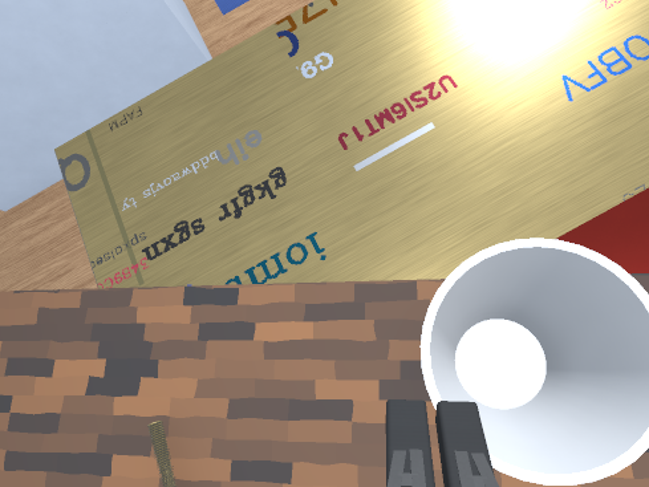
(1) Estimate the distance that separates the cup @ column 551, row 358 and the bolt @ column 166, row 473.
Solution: Best guess: 209 mm.
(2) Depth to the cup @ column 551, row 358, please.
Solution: It's 203 mm away.
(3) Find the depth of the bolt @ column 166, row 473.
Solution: Around 238 mm.
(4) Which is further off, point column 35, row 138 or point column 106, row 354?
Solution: That's point column 35, row 138.
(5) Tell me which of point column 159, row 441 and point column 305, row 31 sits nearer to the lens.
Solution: That would be point column 159, row 441.
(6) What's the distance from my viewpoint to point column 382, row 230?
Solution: I'd say 259 mm.
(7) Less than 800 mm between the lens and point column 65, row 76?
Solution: nope
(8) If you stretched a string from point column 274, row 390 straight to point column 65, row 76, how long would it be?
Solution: Estimated: 1271 mm.
